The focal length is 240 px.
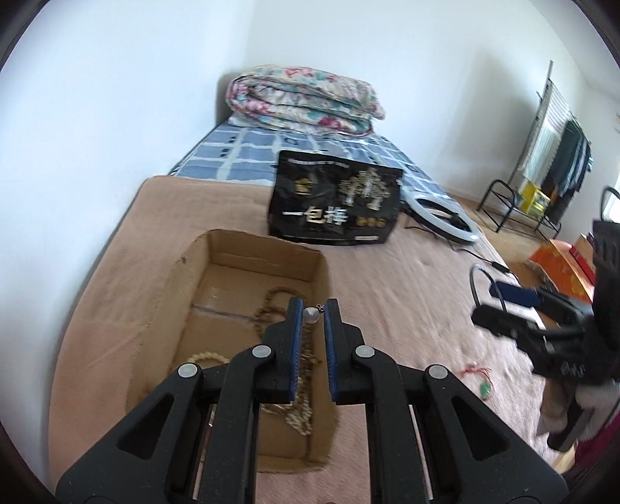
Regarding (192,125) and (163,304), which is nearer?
(163,304)

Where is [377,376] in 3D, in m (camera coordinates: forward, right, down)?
(0.065, 0.021, 0.042)

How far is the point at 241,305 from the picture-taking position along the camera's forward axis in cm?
28.7

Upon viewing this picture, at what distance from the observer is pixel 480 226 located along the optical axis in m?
1.531

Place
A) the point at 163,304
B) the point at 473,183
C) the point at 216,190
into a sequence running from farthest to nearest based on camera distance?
1. the point at 473,183
2. the point at 216,190
3. the point at 163,304

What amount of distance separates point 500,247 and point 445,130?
99.4 centimetres

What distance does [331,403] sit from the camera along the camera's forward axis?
173 mm

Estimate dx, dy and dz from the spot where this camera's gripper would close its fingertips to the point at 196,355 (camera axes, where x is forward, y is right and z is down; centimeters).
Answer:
(8.8, -12.5, 8.6)

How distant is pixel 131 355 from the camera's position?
0.194m

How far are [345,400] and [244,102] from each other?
108.7cm

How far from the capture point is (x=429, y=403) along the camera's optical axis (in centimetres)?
5.5

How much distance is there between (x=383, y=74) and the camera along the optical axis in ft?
4.061

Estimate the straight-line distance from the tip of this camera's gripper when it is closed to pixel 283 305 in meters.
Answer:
0.179

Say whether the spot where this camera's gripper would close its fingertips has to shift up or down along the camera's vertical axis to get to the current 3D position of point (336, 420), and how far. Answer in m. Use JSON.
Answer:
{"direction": "down", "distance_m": 0.108}

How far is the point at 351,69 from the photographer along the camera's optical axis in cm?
120.9

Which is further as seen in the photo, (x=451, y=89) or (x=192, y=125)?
(x=451, y=89)

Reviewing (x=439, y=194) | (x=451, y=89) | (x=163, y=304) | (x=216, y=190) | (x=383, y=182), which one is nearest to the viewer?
(x=163, y=304)

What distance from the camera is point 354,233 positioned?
426mm

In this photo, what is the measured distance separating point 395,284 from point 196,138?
31.47 inches

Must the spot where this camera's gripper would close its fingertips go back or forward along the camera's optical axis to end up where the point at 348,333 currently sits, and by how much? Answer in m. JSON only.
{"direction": "back", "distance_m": 0.041}

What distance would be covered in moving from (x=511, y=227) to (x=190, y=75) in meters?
2.681

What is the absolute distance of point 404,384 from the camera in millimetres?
64

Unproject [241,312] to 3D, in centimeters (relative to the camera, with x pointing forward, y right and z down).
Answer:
(27.8, -8.6, 8.3)

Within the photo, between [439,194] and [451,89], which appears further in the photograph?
[451,89]

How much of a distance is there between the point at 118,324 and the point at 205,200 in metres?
0.298

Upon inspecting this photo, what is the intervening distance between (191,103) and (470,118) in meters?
1.967

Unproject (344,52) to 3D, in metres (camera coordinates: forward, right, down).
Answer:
(1.132, 0.208, -1.200)
